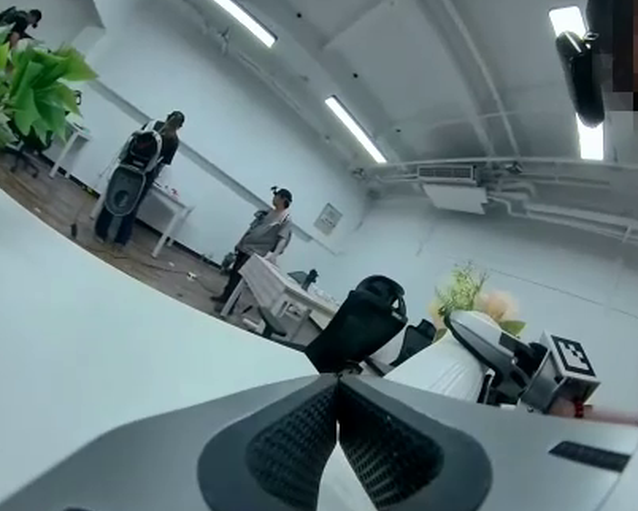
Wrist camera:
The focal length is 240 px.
(1) What's the depth to pixel (x=526, y=157) in m? Just the number.
Solution: 1.91
(2) What's the depth to pixel (x=475, y=200) in m? Just the number.
Solution: 2.74
(3) I want the one farther from the camera, pixel (x=335, y=103) or pixel (x=310, y=122).
Solution: pixel (x=310, y=122)
(4) Tell me: pixel (x=529, y=246) or pixel (x=246, y=69), which is nearer the camera?
Solution: pixel (x=529, y=246)
(5) Tell me how far into the scene pixel (x=267, y=221) sits, measured from the camera. Answer in m. Just the number.
Solution: 2.84
